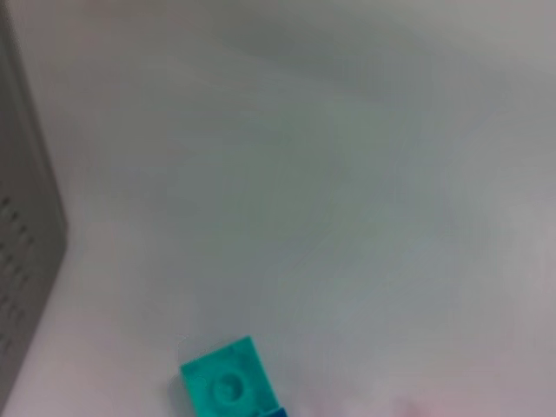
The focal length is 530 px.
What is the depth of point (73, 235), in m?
0.24
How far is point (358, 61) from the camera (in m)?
0.31
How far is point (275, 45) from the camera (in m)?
0.30
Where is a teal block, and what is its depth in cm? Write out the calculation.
Location: (227, 382)
Opposite edges: (192, 402), (264, 372)
Size in the image = √((264 - 192)² + (402 - 372)²) = 78 px
Actual size ≈ 3.1 cm
Depth = focal length · actual size / size in the image = 530 · 3.1 / 78 = 21.1 cm
